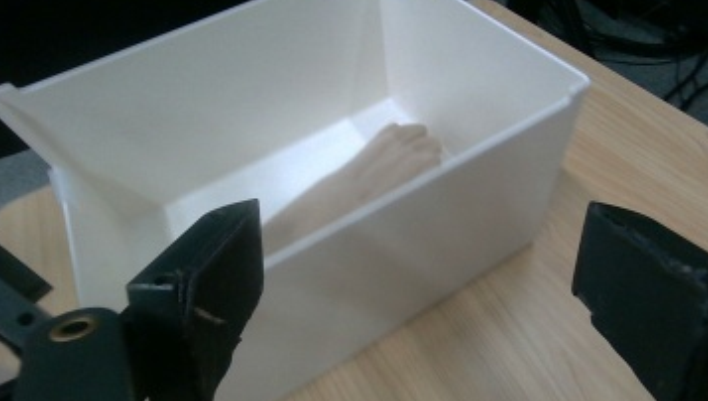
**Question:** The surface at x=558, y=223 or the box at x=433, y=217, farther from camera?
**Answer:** the surface at x=558, y=223

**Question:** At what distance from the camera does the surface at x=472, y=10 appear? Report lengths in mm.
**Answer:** 263 mm

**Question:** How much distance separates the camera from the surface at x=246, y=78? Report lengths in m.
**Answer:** 0.352 m

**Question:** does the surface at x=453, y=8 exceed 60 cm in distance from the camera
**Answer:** no

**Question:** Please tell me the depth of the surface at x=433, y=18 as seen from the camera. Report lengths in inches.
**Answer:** 12.0 in

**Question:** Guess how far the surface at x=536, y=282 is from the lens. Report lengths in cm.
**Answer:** 30.2 cm

